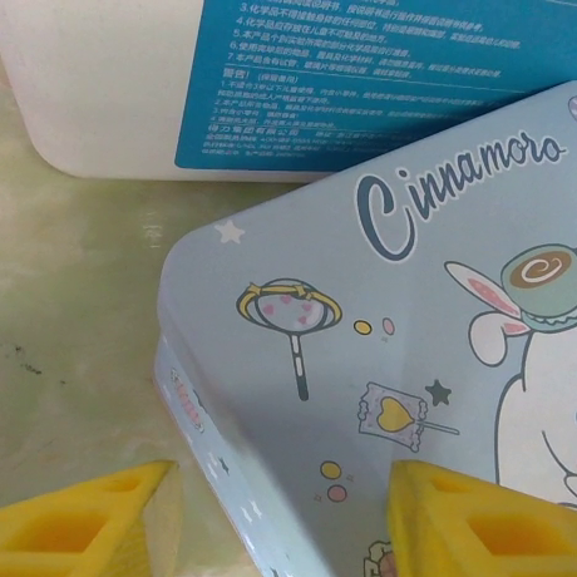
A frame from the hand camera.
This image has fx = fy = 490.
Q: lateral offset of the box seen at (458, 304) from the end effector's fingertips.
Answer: 41 mm right
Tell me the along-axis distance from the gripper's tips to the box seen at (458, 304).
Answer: 33 mm
